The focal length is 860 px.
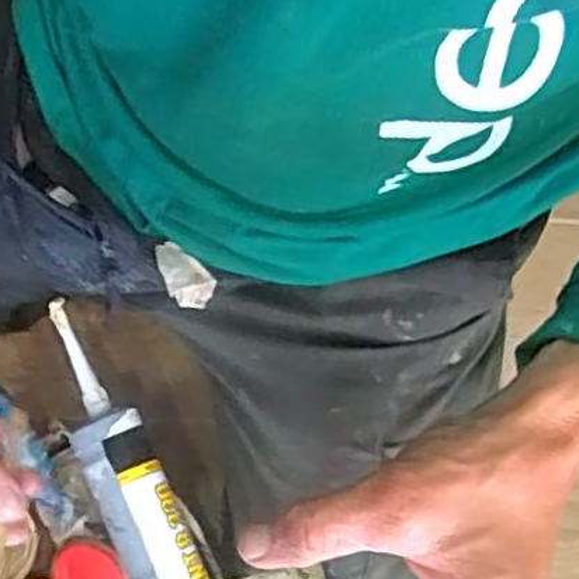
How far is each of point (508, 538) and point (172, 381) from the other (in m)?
0.529

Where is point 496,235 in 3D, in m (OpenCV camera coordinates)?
(0.116, -0.030, 0.504)

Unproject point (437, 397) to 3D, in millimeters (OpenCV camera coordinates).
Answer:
(93, 68, 553)

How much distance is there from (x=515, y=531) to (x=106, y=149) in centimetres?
32.4

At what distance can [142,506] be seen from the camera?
23.18 inches

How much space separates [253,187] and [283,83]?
0.299 ft

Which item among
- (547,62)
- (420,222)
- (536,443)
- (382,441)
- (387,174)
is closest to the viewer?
(536,443)

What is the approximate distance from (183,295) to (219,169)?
0.288 feet

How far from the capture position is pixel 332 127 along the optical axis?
39.2 cm

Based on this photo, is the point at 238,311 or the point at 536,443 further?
the point at 238,311

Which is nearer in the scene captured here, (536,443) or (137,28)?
(536,443)

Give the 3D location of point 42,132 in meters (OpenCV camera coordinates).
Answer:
(-0.147, -0.093, 0.513)

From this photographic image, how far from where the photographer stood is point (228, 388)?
1.937 feet

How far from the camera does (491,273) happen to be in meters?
0.521

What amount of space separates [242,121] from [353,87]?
0.054 metres

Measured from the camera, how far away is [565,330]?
13.45 inches

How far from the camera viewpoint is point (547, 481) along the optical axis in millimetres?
300

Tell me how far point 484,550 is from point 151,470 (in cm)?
35.6

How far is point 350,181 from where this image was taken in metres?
0.435

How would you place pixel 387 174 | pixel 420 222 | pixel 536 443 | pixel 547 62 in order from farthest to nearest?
1. pixel 420 222
2. pixel 387 174
3. pixel 547 62
4. pixel 536 443

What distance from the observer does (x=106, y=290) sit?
1.714ft

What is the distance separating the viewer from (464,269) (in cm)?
52.0

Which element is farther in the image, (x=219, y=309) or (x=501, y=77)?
(x=219, y=309)
